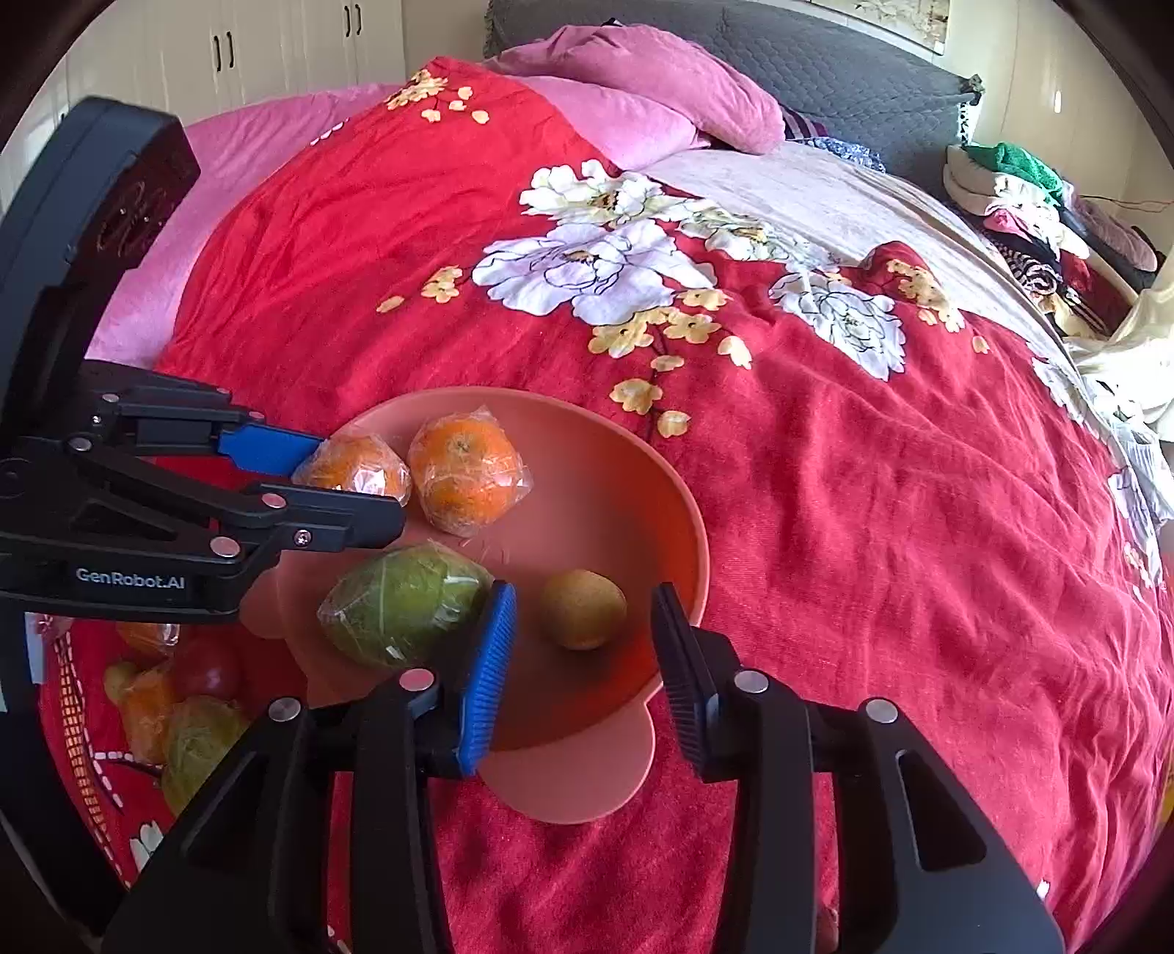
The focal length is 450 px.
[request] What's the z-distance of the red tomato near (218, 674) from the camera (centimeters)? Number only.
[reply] 11.2
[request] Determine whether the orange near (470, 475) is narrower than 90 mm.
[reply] yes
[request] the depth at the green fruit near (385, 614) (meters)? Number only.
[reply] 0.106
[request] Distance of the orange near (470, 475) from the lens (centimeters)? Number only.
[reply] 14.8
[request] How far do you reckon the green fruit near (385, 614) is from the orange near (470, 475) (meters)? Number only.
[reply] 0.058
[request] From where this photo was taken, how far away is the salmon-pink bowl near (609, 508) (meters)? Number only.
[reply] 0.160
